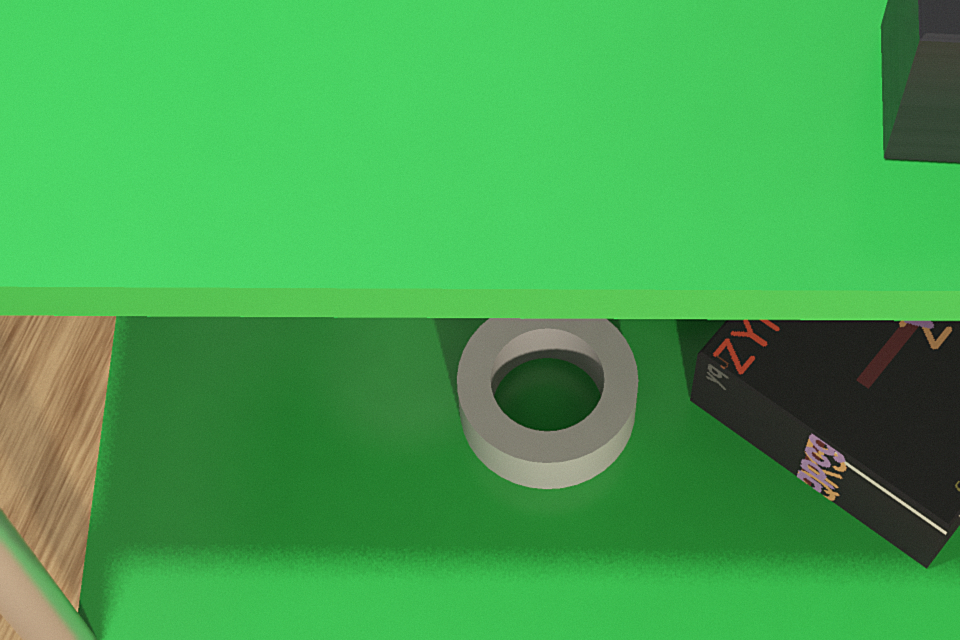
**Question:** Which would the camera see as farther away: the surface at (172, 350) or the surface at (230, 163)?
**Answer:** the surface at (172, 350)

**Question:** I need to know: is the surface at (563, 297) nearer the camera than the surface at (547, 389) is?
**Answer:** yep

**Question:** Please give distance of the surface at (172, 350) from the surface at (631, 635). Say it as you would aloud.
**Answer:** sixteen centimetres

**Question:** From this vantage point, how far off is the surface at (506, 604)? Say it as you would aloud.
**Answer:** fifty centimetres

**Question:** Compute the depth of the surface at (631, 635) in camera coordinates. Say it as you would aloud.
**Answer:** forty-nine centimetres

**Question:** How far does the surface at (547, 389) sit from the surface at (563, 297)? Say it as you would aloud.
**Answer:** twenty-two centimetres

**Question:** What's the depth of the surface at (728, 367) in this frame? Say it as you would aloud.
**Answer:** forty-nine centimetres

